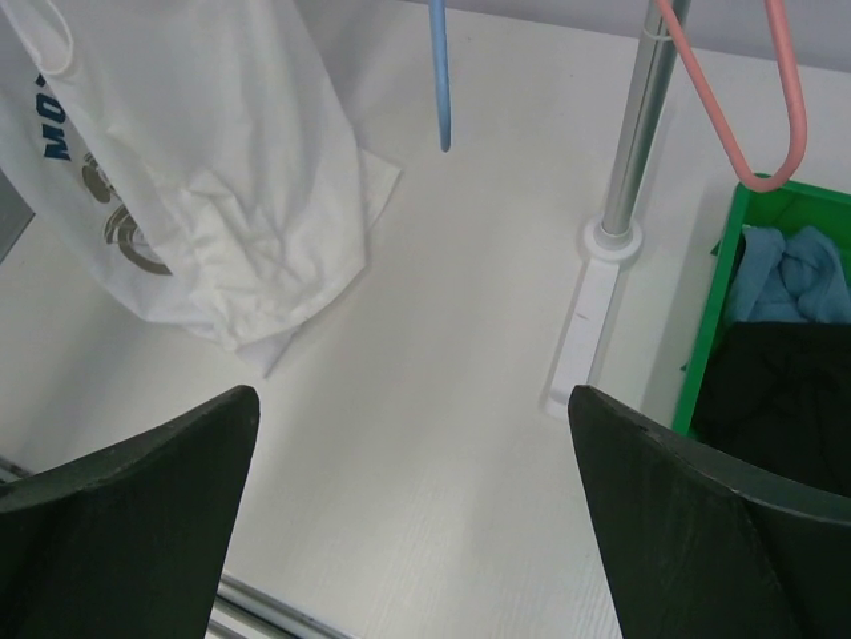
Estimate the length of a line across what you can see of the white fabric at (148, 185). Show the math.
Real size ≈ 34.4 cm
Opposite edges: (15, 185), (391, 185)
Size in pixels = 391 - 15 = 376 px
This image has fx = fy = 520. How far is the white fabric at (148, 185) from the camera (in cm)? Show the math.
Distance = focal length * real size / size in pixels = 520 * 34.4 / 376 = 47.6 cm
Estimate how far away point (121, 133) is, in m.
0.415
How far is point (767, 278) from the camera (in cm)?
46.9
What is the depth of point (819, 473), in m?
0.375
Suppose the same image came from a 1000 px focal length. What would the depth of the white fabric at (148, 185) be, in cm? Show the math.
Distance = focal length * real size / size in pixels = 1000 * 34.4 / 376 = 91.5 cm
